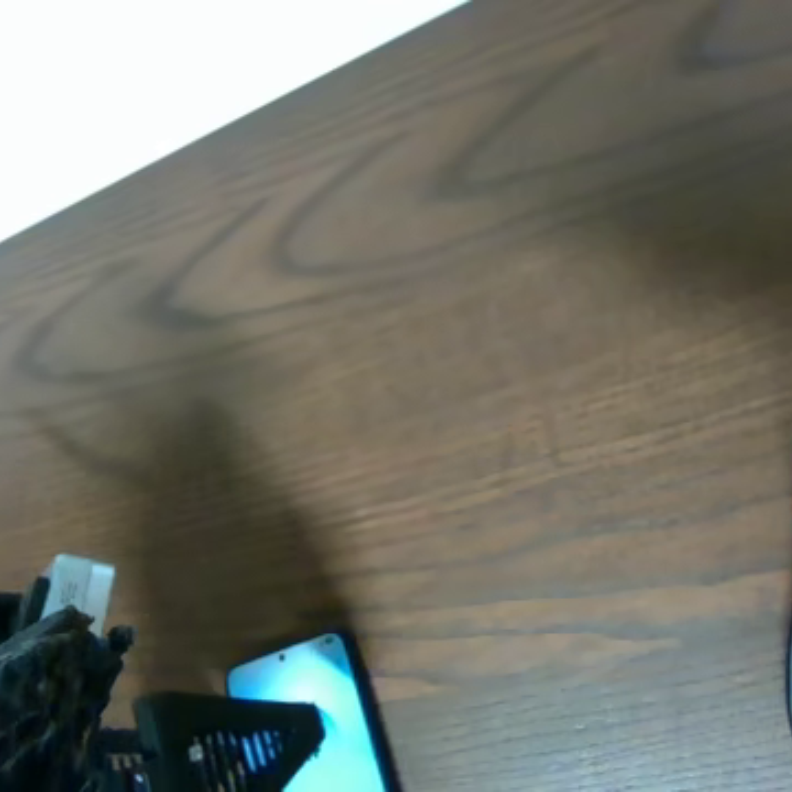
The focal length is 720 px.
Question: Which way to the phone near column 313, row 672 from the tool tip, left or right?
Answer: left

Question: How much does the wrist need to advance for the fingertips to be even with the phone near column 313, row 672 in millimetres? Roughly is fine.
Answer: 183

Question: In image space from the wrist cam, does the gripper go up or down toward the phone near column 313, row 672?
Answer: down

